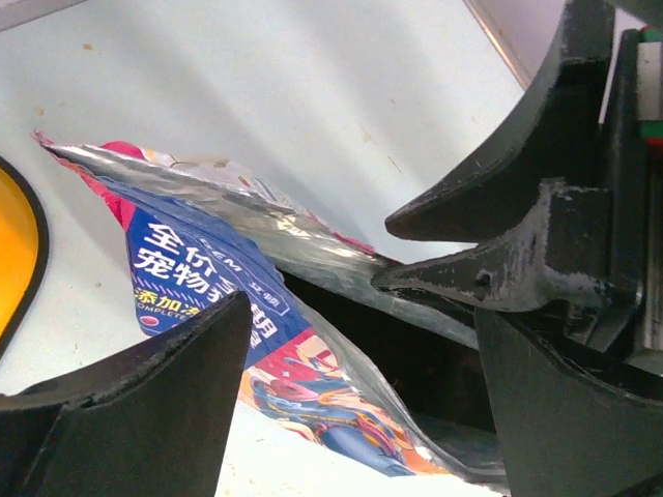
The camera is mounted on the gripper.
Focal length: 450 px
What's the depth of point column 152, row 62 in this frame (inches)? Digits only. 19
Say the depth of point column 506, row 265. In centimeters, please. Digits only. 10
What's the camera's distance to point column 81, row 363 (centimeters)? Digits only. 41
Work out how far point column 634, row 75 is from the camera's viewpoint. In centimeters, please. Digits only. 8
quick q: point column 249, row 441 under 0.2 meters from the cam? Nope
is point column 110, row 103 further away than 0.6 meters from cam Nope
